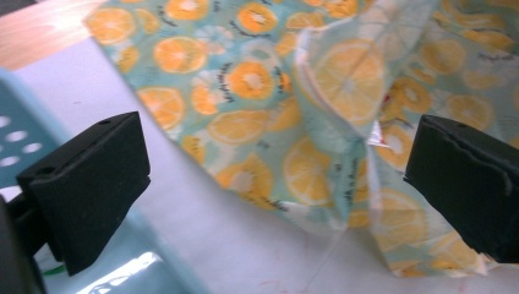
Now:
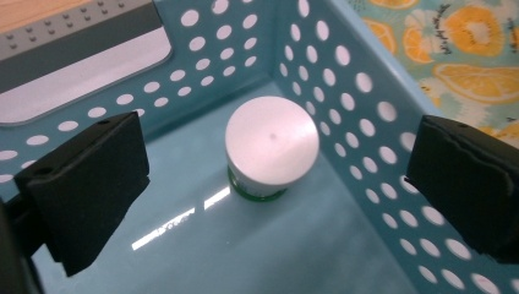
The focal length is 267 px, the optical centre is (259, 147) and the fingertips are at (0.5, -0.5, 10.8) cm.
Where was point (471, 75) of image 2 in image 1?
[232, 122]
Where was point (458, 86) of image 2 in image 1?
[218, 133]
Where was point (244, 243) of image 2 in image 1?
out of view
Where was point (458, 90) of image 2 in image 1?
[218, 136]
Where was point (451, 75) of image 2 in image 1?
[218, 124]
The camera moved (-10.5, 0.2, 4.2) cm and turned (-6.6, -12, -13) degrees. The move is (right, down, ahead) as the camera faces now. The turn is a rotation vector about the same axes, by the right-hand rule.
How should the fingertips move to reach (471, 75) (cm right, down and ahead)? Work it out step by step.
Match in image 1: (232, 122)
Lens distortion: small
With the camera's turn undone = (232, 122) rotated by (6.6, 12, 13) degrees = (298, 91)
Disparity in x = 298 - 471 = -173 px
Pixels from centre = 298 - 259 = 39 px
Depth = (focal length * move right - pixels from centre * move ahead) / disparity = (267 * (-10.5) - 39 * 4.2) / (-173) = (-2803.5 - 163.8) / (-173) = -2967.3 / (-173) = 17.2 cm
Right of the camera ~ 13.9 cm
Down from the camera ~ -4.7 cm
Offset = (right, down, depth) - fingertips = (13.9, -4.7, 17.2) - (0.5, -0.5, 10.8) = (13.4, -4.2, 6.4) cm
If I closed now, would that point be between the fingertips? no
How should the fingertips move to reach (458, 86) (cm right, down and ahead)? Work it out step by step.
Match in image 1: (218, 133)
Lens distortion: small
With the camera's turn undone = (218, 133) rotated by (6.6, 12, 13) degrees = (281, 100)
Disparity in x = 281 - 458 = -177 px
Pixels from centre = 281 - 259 = 22 px
Depth = (focal length * move right - pixels from centre * move ahead) / disparity = (267 * (-10.5) - 22 * 4.2) / (-177) = (-2803.5 - 92.4) / (-177) = -2895.9 / (-177) = 16.4 cm
Right of the camera ~ 12.4 cm
Down from the camera ~ -3.8 cm
Offset = (right, down, depth) - fingertips = (12.4, -3.8, 16.4) - (0.5, -0.5, 10.8) = (11.9, -3.3, 5.6) cm
If I closed now, would that point be between the fingertips? no
